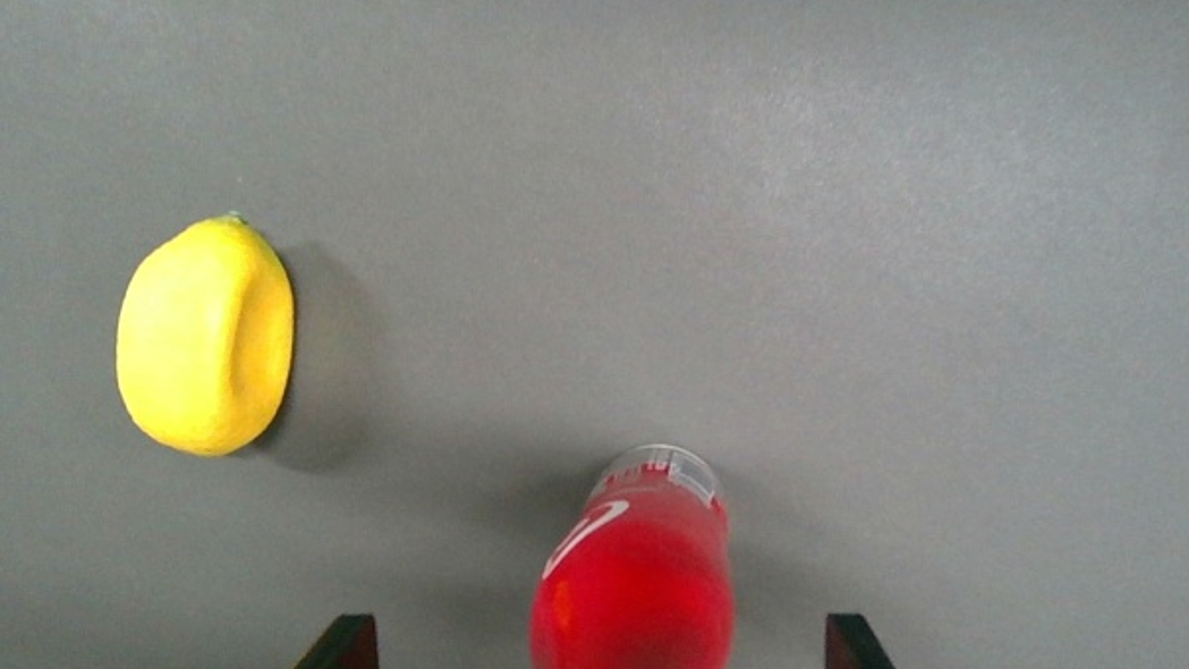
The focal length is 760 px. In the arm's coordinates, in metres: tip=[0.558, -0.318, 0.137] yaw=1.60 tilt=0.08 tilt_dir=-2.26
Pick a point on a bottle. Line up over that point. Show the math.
Bottle: at (633, 612)
Going straight down, the gripper lands at: (592, 629)
Offset right in the picture ≈ 0.008 m
Offset up in the picture ≈ 0.002 m
Picture right, in the arm's axes = (cos(yaw), sin(yaw)) = (cos(1.60), sin(1.60)) = (-0.029, 1.000)
Picture up, in the arm's axes = (-sin(yaw), cos(yaw)) = (-1.000, -0.029)
Move = offset right * picture right + offset up * picture up = 0.008 * (-0.029, 1.000) + 0.002 * (-1.000, -0.029) = (-0.002, 0.008) m
Target = tip + move = (0.558, -0.318) + (-0.002, 0.008) = (0.556, -0.310) m
Length of the move = sqrt((-0.002)^2 + 0.008^2) = 0.008 m
Lined up before moving (within 0.02 m)? 0.008 < 0.02, so yes
